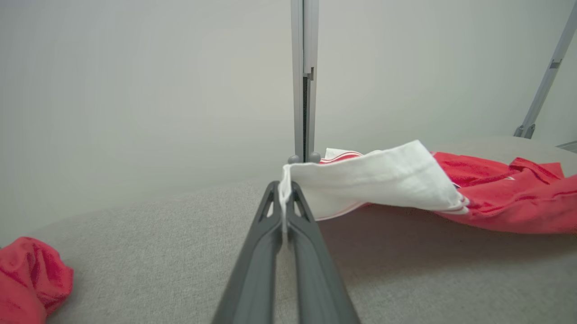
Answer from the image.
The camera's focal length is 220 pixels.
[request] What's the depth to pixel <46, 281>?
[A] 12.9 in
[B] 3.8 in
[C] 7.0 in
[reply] C
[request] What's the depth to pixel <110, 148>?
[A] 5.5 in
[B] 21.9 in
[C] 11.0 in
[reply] B
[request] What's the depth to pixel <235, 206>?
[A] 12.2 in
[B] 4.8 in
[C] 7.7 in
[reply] A
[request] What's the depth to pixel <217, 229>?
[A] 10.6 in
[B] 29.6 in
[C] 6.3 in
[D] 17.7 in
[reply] A
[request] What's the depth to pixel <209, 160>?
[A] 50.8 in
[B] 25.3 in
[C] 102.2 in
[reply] B
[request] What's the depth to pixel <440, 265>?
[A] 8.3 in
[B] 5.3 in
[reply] A
